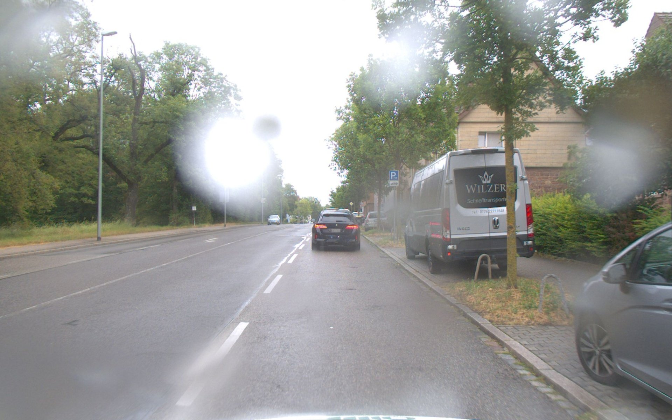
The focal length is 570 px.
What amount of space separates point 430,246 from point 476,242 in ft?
7.86

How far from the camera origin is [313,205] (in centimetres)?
2089

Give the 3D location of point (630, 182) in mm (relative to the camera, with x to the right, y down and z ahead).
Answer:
(6301, -508, 12327)

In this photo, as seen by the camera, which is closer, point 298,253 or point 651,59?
point 651,59

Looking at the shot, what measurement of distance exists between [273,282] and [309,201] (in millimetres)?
8917

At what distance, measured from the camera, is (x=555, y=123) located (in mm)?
36578

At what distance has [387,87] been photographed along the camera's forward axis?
2471 centimetres

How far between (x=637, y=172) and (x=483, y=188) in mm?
3164

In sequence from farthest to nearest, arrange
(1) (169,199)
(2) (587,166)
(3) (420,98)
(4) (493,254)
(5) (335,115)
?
(1) (169,199) > (5) (335,115) > (3) (420,98) > (2) (587,166) > (4) (493,254)

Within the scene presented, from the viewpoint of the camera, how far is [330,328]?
736 centimetres

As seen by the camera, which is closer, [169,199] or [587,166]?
[587,166]

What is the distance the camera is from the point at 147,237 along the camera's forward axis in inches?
1331

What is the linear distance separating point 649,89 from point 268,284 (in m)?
9.13

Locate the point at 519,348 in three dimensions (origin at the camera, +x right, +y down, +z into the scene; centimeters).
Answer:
(200, 152, 637)

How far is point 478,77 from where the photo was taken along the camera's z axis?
29.9ft

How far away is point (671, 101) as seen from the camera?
12.5 m

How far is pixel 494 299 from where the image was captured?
9.05 metres

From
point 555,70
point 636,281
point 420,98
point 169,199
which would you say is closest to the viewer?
point 636,281

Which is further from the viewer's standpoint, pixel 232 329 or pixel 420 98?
pixel 420 98

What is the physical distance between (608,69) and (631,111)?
1.80 m

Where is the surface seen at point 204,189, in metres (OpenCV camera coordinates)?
(-15.68, -1.81, 64.67)

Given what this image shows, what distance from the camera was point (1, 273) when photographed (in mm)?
14321

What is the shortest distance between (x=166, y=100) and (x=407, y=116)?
2802cm
